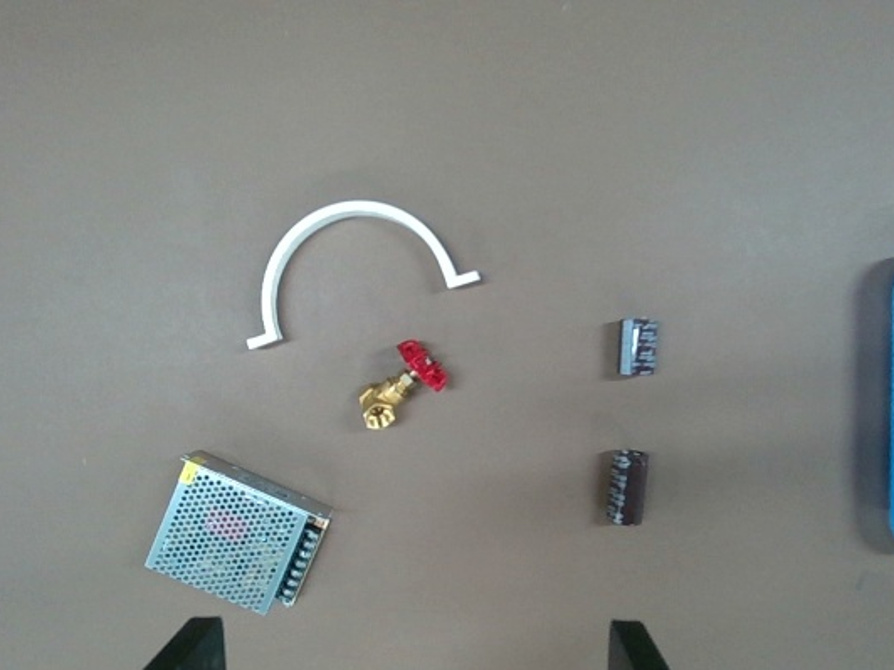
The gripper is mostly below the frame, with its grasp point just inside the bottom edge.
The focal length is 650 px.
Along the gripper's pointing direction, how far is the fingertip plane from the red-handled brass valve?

37.5 cm

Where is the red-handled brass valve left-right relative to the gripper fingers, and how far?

Left 5.5 cm

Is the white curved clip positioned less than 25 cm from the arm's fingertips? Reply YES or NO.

NO

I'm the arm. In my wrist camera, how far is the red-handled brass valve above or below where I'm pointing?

Up 3.6 cm

